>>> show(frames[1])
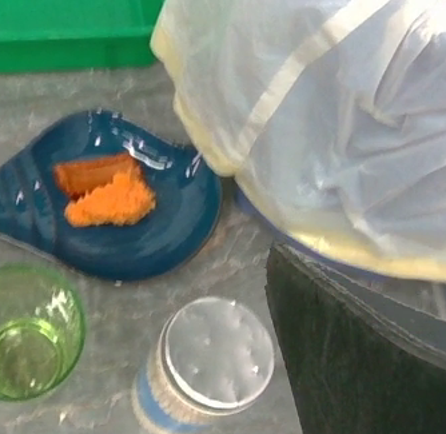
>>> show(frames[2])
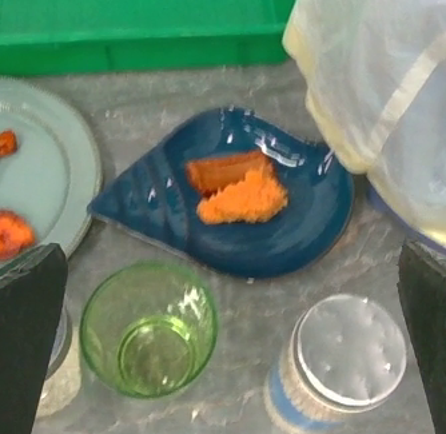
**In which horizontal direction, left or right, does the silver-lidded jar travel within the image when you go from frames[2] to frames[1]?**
Left.

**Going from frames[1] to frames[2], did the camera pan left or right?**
Left.

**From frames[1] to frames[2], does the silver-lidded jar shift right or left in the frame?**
Right.

